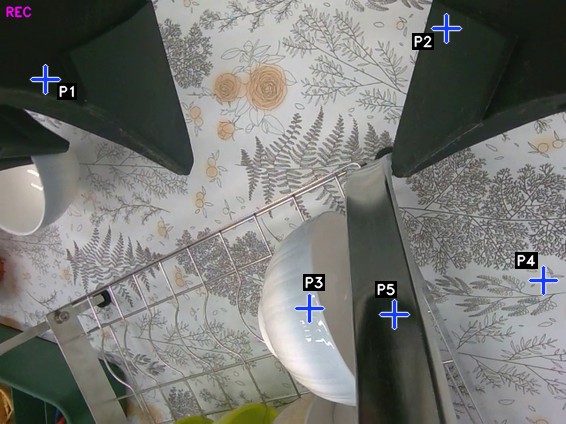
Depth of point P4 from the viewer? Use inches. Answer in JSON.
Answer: {"result_in": 10.3}
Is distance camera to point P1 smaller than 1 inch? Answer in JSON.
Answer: {"result": false}
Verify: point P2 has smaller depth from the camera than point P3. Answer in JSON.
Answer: {"result": true}
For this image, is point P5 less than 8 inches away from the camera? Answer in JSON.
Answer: {"result": true}
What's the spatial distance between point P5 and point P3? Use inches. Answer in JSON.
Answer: {"result_in": 3.3}
